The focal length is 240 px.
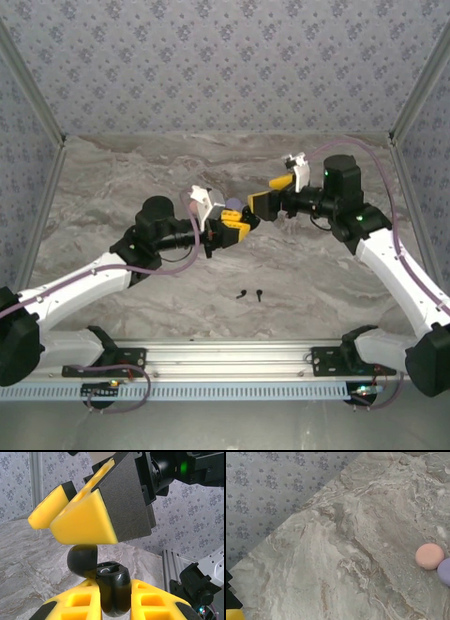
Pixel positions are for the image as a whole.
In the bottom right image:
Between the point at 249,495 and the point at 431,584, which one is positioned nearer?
the point at 431,584

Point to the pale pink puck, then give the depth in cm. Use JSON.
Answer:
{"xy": [429, 555], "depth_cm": 39.6}

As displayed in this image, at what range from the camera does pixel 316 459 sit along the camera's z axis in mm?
789

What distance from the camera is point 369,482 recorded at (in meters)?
0.655

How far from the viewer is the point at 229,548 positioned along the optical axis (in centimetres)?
77.0

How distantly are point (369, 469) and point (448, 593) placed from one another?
1.489 feet

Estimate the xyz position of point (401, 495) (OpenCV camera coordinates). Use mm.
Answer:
(155, -99, 556)

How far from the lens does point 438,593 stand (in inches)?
14.51

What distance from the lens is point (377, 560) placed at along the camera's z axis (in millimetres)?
473

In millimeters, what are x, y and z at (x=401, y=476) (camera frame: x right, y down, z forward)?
(165, -157, 601)

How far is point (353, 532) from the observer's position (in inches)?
21.93

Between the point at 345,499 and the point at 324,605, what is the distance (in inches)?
12.11

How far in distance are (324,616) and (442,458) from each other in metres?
0.463

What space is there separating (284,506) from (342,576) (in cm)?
40.6

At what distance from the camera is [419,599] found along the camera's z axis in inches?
14.90

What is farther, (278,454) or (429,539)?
(278,454)

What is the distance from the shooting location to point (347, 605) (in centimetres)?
44.4
